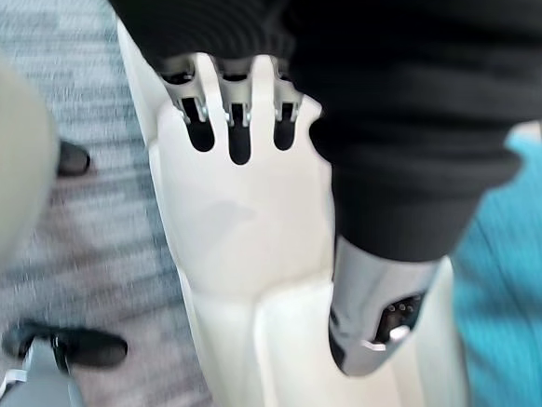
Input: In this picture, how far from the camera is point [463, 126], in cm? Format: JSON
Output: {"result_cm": 5.2}
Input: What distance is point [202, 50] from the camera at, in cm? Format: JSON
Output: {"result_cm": 7.8}
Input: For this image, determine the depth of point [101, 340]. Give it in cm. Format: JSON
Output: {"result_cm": 51.1}
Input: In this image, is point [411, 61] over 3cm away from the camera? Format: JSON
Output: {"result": true}
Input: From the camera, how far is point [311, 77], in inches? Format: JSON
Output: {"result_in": 2.4}
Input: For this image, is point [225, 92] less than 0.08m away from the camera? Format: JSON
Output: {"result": false}
